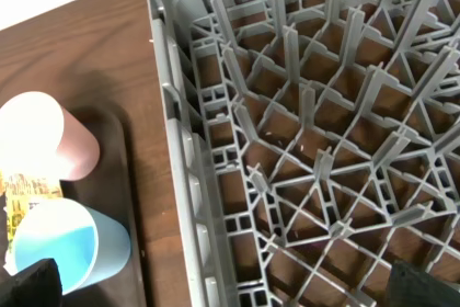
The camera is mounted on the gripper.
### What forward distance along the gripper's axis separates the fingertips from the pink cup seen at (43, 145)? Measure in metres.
~0.223 metres.

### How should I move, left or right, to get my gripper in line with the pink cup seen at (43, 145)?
Left.

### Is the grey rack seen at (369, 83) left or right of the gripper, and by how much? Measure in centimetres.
Right by 10.8 centimetres.

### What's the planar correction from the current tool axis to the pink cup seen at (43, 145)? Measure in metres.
Left by 0.169 metres, down by 0.049 metres.

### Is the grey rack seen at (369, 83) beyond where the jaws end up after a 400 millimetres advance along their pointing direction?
No.

